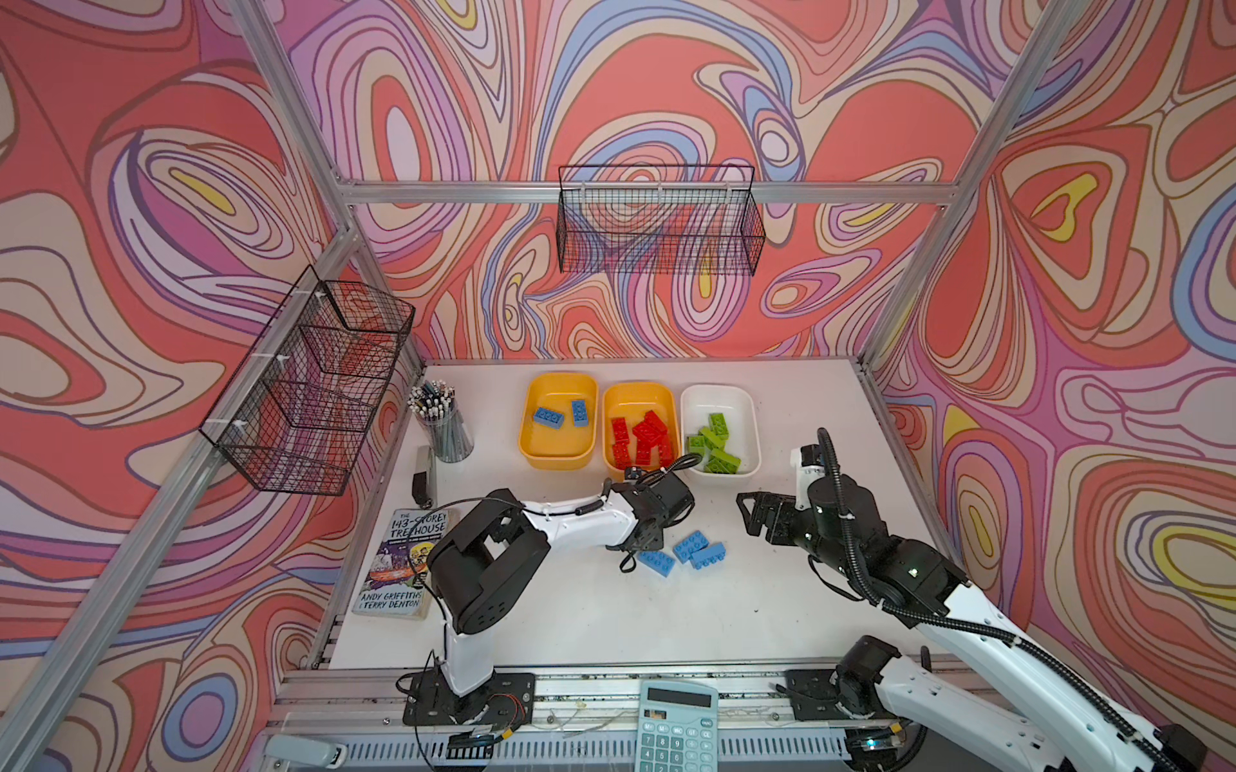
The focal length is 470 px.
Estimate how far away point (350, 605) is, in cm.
84.1
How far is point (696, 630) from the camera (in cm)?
81.6
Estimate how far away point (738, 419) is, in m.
1.11
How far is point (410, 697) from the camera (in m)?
0.74
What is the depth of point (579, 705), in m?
0.74
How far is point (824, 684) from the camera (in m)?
0.76
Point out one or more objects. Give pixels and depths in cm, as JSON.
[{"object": "teal desk calculator", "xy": [678, 719], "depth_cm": 70.9}, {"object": "cup of pencils", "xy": [433, 404], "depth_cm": 91.5}]
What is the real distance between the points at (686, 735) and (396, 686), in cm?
44.6
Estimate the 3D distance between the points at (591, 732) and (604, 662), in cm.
9.6
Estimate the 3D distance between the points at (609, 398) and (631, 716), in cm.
61.9
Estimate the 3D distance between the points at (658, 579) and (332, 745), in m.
0.55
